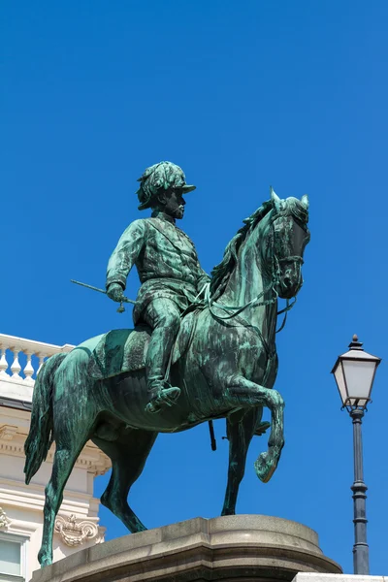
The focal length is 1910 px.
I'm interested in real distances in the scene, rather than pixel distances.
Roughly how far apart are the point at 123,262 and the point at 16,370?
16.1 meters

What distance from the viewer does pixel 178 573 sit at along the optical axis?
1639cm

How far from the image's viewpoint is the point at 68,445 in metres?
18.8

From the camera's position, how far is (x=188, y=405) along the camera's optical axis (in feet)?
59.1

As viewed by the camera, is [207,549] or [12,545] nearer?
[207,549]

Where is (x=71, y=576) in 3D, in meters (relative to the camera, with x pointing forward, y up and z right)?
(16.97, -2.54, -1.09)

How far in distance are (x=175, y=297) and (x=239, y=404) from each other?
161 cm

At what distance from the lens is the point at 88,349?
18.9 m

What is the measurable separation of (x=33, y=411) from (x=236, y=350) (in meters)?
2.61

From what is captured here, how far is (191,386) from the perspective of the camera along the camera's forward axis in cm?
1798

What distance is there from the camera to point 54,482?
61.2 feet

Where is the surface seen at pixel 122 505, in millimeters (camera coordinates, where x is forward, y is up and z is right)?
(18875, -2128, -706)

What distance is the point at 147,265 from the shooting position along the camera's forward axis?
62.6 feet

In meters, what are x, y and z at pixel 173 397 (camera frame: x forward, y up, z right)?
(17.73, -0.99, -0.19)

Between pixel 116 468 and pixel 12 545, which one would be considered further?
pixel 12 545

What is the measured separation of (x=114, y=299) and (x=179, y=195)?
1.71 m

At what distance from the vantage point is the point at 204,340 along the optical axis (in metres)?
18.0

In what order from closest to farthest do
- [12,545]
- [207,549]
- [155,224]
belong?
[207,549] < [155,224] < [12,545]

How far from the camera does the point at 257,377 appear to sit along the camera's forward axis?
58.4 feet

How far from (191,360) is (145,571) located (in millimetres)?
2379

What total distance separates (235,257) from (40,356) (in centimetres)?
1630

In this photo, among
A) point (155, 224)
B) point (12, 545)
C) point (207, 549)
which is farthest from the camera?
point (12, 545)

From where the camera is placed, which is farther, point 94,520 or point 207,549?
point 94,520
